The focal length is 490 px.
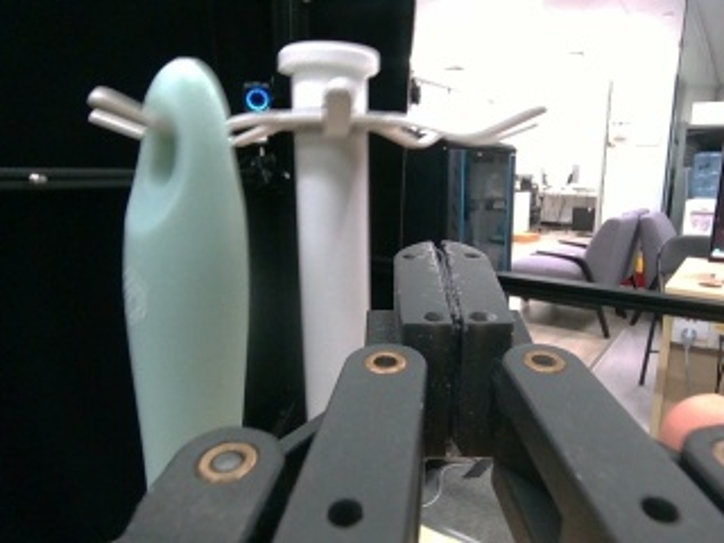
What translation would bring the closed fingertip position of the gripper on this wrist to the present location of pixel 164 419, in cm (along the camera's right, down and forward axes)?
(-6.8, 3.0, 1.5)

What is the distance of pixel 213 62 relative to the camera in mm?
1274

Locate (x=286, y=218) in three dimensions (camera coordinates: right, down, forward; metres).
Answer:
(-0.208, -0.149, 1.404)

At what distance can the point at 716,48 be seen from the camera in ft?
13.016

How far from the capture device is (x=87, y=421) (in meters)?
1.133

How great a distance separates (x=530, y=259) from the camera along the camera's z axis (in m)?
2.951

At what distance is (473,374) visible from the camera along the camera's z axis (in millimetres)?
84

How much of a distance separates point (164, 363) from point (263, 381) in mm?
1445

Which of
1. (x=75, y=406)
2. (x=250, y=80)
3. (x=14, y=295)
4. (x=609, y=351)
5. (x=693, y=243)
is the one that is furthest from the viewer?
(x=609, y=351)

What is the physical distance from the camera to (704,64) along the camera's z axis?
4.023 meters

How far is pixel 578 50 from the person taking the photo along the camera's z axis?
431.0cm

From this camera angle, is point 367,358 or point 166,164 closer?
point 367,358

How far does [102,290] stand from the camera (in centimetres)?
111.6

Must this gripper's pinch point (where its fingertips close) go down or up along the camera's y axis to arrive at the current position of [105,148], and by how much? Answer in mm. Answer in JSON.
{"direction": "up", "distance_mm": 267}

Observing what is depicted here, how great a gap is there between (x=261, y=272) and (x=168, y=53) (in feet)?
1.946

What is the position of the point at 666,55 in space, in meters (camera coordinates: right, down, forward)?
(2.634, -1.875, 3.999)

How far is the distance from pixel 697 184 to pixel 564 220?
49.01 inches

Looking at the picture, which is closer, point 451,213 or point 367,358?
point 367,358

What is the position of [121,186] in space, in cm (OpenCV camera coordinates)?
(-50.5, -18.0, 108.8)

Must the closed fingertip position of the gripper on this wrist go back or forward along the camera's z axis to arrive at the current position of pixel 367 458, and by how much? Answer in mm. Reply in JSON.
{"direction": "back", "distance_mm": 55}

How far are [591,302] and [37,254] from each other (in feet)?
3.677

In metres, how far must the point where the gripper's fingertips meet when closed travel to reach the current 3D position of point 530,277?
1.054

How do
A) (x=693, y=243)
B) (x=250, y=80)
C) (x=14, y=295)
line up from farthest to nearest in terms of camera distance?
1. (x=693, y=243)
2. (x=250, y=80)
3. (x=14, y=295)

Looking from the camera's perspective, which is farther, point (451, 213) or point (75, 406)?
point (451, 213)

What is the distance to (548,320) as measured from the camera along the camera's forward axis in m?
3.301

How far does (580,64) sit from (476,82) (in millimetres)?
1000

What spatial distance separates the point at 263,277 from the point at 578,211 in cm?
407.2
